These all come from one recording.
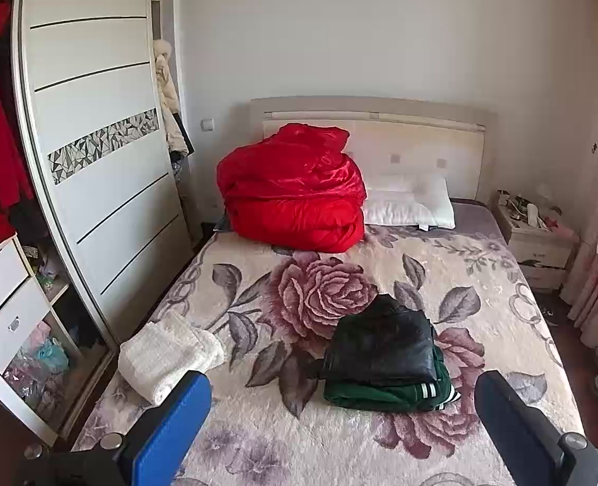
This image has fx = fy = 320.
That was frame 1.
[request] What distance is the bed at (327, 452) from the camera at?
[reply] 0.65 meters
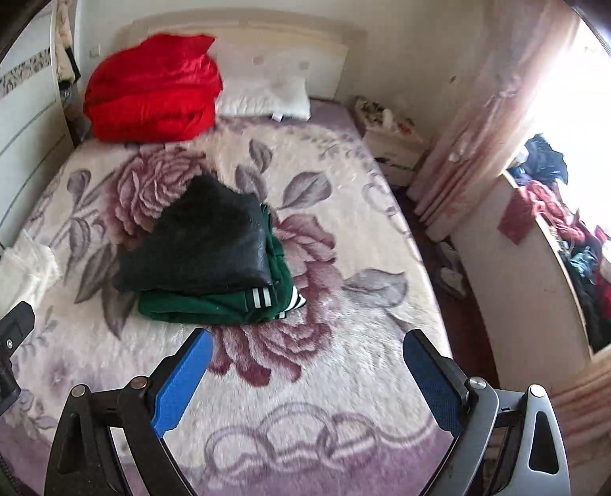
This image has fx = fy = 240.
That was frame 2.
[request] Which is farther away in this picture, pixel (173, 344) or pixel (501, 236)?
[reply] pixel (501, 236)
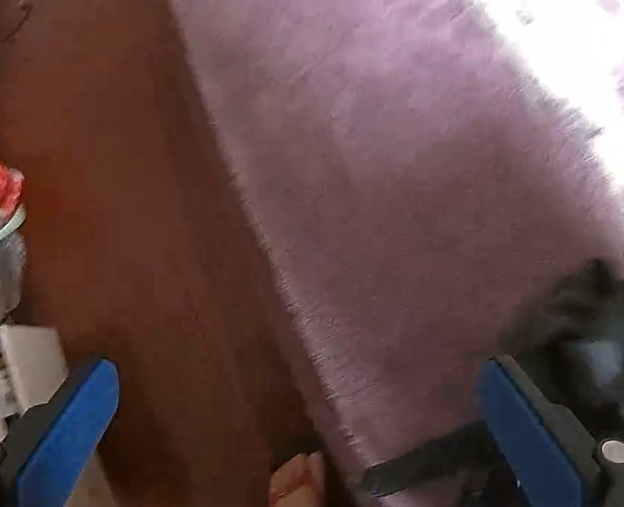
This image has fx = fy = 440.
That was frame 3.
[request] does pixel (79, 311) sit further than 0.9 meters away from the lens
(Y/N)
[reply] N
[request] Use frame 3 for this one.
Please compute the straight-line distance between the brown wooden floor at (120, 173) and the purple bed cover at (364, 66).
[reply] 0.53 meters
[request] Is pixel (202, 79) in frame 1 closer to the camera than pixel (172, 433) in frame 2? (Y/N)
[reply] N
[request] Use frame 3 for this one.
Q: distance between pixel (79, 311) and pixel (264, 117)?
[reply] 0.53 meters
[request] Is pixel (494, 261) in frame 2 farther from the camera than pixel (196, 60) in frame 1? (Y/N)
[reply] N
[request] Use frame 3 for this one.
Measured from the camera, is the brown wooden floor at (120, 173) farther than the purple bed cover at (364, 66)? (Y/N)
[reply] Y
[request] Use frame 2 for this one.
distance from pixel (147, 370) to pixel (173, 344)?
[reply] 0.09 meters
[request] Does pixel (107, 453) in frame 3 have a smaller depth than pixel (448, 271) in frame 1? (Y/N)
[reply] Y
